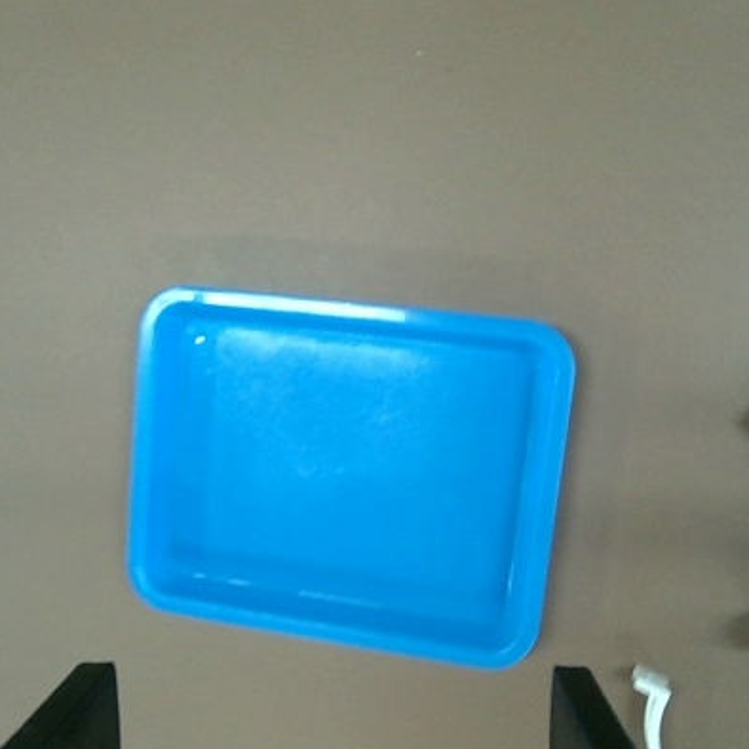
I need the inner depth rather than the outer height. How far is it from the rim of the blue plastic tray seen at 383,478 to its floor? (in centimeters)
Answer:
2.7
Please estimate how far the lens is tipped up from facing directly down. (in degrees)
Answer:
11
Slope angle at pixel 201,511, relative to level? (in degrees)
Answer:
1
